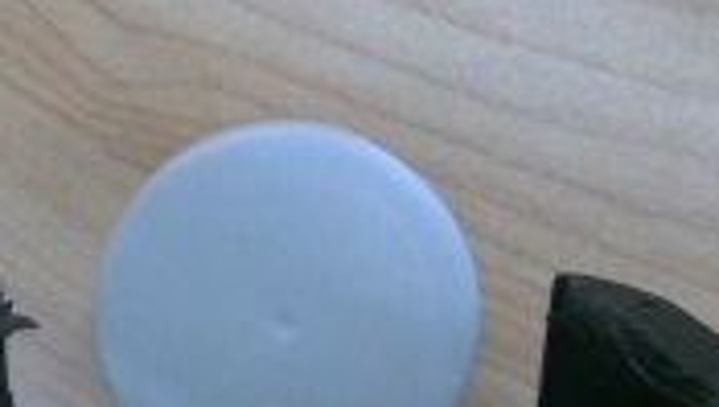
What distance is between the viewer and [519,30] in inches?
5.72

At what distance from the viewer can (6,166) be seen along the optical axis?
0.138m

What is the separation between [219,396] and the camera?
93 mm

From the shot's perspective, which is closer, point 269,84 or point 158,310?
point 158,310

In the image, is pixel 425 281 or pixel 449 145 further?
pixel 449 145

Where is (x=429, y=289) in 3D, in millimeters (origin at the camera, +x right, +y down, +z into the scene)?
(7, 9, 94)

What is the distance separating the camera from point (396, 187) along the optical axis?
0.304ft

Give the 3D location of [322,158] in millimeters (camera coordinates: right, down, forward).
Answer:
(-4, -4, 91)

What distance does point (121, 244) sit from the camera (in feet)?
0.294

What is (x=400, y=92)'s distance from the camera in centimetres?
14.4

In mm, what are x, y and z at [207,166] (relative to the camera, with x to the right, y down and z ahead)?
(-15, -4, 90)

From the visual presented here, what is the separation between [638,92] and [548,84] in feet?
0.045

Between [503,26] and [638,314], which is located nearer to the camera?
[638,314]

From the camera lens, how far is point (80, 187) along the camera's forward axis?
5.49 inches

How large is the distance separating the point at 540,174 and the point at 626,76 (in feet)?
0.063

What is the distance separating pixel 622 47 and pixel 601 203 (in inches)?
0.94

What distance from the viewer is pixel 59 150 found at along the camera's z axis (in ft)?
0.454

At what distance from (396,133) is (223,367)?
6.3 cm

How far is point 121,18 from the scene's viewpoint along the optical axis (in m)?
0.137
